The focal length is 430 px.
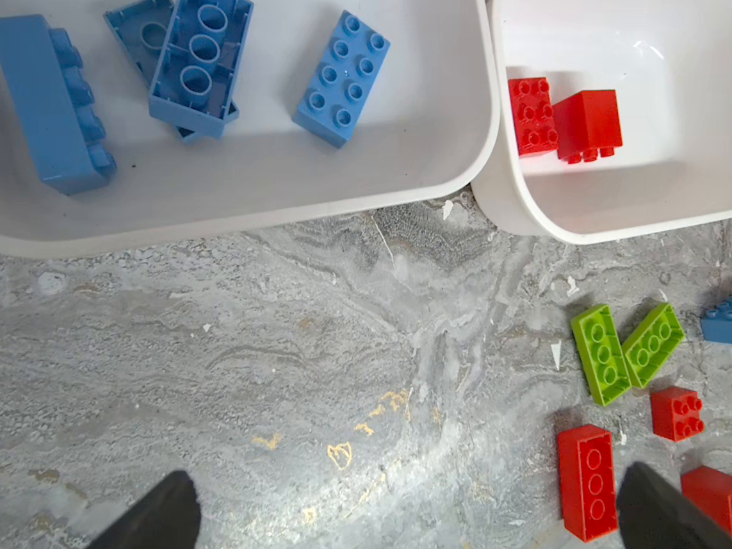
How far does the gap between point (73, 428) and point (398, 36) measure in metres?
0.262

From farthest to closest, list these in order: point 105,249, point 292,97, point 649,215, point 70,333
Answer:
point 649,215 > point 292,97 > point 70,333 > point 105,249

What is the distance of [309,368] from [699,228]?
1.173 feet

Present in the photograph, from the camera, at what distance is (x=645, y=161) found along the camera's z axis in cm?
33.3

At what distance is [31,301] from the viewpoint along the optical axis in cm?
21.3

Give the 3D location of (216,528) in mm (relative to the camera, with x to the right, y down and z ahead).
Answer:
(-74, 120, 237)

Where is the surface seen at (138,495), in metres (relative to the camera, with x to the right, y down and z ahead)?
(-0.108, 0.098, 0.226)

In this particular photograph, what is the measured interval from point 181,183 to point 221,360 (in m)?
0.088

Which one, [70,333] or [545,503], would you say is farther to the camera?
[545,503]

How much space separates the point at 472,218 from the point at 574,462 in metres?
0.169

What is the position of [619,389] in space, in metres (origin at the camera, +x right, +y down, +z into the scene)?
(0.190, 0.080, 0.310)

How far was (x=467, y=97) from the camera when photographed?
0.747 ft

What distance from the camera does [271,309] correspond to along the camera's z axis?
9.63 inches

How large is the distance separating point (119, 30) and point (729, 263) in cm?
49.3

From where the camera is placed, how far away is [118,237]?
6.48 inches

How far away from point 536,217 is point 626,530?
0.158 metres

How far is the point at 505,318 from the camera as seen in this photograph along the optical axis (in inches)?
11.49

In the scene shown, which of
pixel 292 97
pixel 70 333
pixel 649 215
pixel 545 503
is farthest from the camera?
pixel 545 503

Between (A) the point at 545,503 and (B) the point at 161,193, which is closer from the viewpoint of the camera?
(B) the point at 161,193

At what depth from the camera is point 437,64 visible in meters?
0.248

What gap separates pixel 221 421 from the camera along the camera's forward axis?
237mm

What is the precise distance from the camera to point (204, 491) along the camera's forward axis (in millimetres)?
235

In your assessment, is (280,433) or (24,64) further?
(280,433)
